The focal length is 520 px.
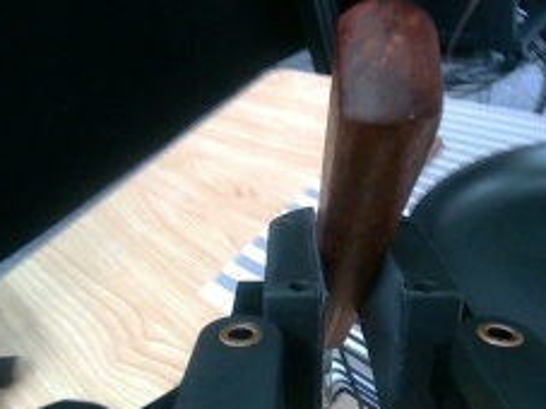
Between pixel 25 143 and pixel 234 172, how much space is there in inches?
29.05

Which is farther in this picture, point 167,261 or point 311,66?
point 311,66

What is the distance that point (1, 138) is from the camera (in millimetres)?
1051

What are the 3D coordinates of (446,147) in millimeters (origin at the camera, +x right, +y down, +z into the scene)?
(152, -49, 456)

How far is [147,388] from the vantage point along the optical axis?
0.36 meters

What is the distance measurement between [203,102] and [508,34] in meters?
0.90

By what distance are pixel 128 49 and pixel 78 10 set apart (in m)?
0.14

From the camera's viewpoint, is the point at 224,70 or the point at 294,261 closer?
the point at 294,261

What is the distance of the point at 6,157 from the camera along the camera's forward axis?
106.7cm

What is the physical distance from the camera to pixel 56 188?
116.0 cm

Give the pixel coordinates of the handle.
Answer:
(378,147)

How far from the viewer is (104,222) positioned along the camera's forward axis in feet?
1.73

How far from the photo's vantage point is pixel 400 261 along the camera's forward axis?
0.272ft

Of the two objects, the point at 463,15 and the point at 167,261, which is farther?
the point at 463,15

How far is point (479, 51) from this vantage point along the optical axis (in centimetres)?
159.8

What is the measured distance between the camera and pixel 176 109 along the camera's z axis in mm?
1358

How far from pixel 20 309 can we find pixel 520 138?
0.46 meters

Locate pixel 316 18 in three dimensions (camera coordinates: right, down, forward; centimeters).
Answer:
(12.5, -53.1, 151.7)
